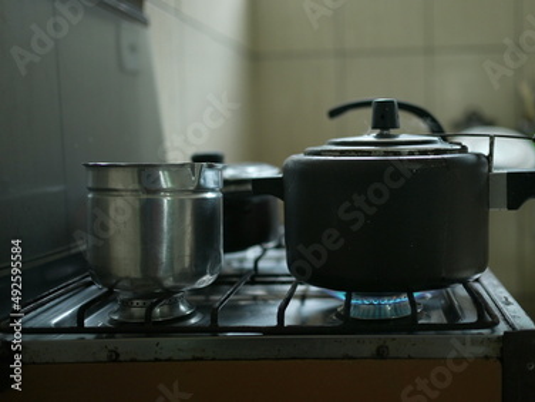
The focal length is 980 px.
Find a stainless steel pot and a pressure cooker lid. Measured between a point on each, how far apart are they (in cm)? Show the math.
Stainless steel pot: at (154, 227), depth ~ 101.5 cm
Pressure cooker lid: at (386, 138), depth ~ 109.4 cm
Difference in the image plane ~ 26.2 cm
Depth difference = 109.4 - 101.5 = 7.9 cm
Distance = sqrt(difference in the image plane**2 + depth difference**2) = sqrt(26.2**2 + 7.9**2) = 27.4 cm
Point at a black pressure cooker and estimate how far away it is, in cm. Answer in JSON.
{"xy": [409, 204], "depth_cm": 101.1}
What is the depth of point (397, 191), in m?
1.011
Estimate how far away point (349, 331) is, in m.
0.983
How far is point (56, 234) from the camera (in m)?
1.199
